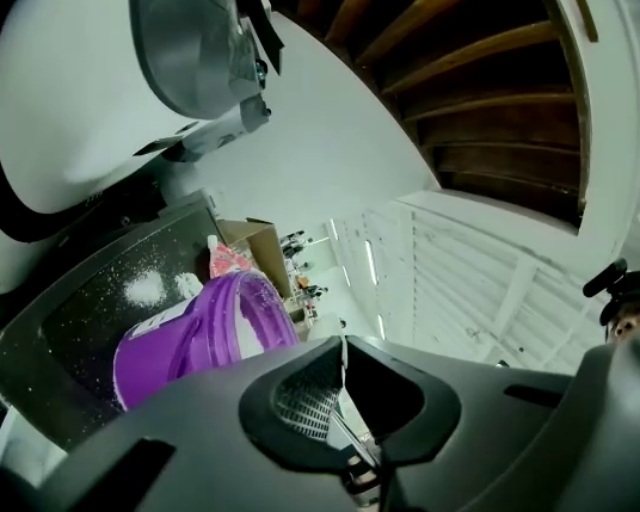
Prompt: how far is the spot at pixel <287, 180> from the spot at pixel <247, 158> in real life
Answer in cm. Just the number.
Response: 32.5

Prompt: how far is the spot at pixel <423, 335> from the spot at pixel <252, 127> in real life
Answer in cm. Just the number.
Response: 412.6

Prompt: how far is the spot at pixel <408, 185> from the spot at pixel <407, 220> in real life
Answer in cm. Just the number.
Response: 113.2

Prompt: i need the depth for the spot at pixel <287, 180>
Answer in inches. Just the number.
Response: 50.3

